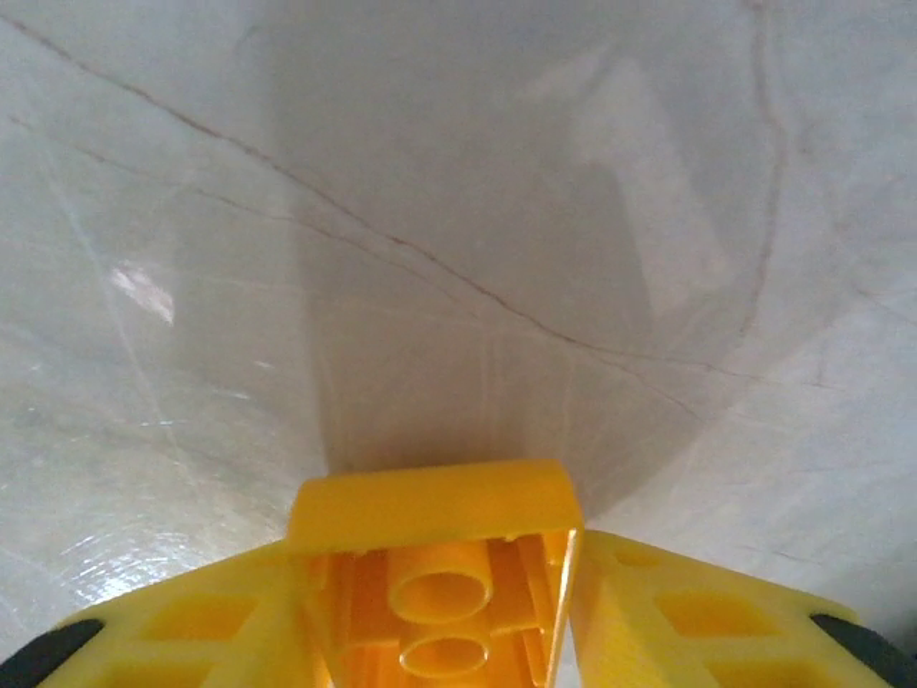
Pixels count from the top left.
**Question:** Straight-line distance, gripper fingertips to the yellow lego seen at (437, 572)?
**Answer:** about 2.1 cm

